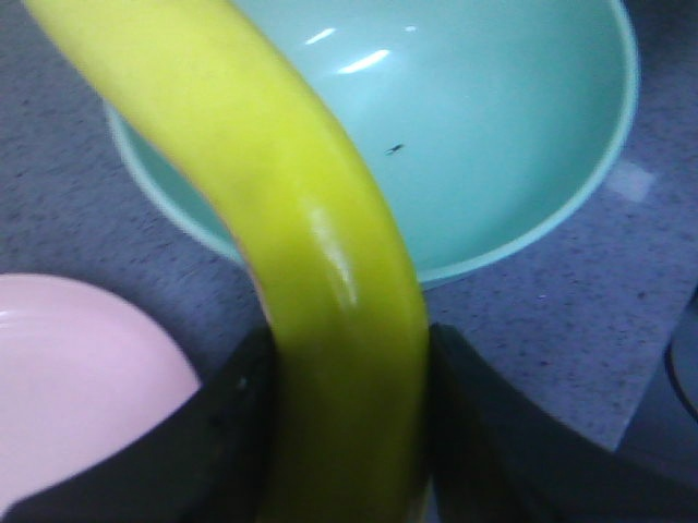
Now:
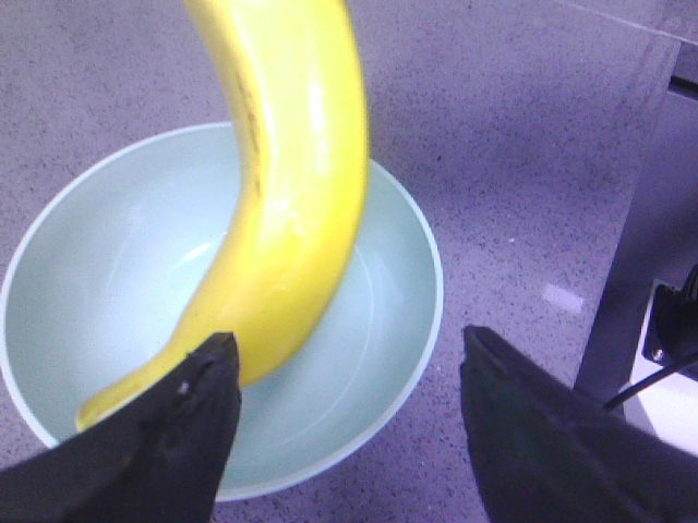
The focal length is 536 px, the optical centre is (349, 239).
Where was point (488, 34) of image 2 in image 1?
out of view
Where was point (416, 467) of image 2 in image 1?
[538, 308]
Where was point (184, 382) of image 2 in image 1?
on the gripper
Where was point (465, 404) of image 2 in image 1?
on the gripper
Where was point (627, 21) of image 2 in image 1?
out of view
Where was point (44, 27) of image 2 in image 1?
out of view
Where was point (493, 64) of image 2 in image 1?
out of view
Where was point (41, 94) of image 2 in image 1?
out of view
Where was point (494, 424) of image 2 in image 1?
on the gripper
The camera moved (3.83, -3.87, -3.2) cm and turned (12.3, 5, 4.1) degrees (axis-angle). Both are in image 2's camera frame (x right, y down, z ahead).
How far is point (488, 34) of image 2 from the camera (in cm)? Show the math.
Same point in image 1: out of view, so can't triangulate
Depth ≈ 54.5 cm
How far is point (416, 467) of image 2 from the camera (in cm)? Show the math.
Same point in image 1: (538, 308)
Lens distortion: small
Without the rotation = (538, 308) rotated by (-12.3, -5, -4.1) degrees = (503, 414)
Parallax in x = 503 − 416 = 87 px
Pixels from centre = 503 − 349 = 154 px
Depth = (focal length × move right − pixels from centre × move ahead) / parallax = (536 × 3.83 − 154 × (-3.2)) / 87 = (2052.88 − (-492.8)) / 87 = 2545.68 / 87 = 29.3 cm
